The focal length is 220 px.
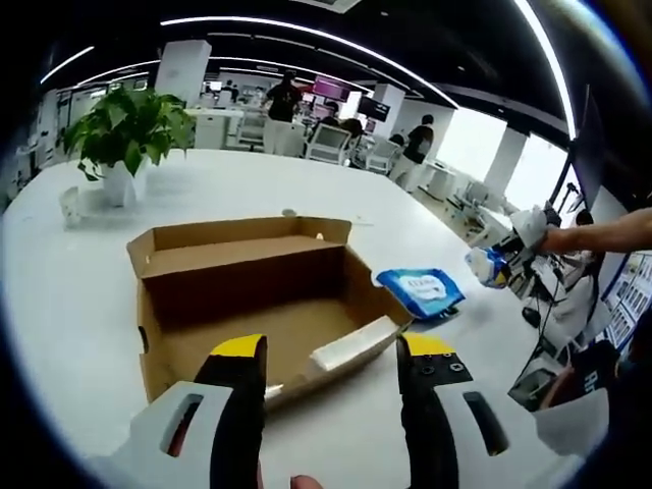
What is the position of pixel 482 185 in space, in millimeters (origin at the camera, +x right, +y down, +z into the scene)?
(3089, -1184, 3591)

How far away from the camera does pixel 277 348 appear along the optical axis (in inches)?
9.69

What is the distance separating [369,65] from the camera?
160.60 inches

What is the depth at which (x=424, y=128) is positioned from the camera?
9.667ft

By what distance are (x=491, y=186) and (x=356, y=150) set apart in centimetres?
322.3

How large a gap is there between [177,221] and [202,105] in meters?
5.325

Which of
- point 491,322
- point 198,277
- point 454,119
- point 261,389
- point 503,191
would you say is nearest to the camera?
point 261,389

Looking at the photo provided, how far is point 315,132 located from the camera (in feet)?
7.914

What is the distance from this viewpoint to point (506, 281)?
0.348 metres

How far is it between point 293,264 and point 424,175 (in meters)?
4.700

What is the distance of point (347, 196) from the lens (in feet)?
2.495

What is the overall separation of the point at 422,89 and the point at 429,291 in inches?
254.18

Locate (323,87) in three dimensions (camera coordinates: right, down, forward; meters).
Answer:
(-0.163, -2.360, 2.637)

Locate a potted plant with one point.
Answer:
[123, 138]

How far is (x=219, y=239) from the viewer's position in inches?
13.78

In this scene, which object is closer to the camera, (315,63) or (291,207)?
(291,207)

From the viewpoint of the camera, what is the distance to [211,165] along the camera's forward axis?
0.671 m

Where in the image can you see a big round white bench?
[61,306]

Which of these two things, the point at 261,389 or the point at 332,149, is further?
the point at 332,149
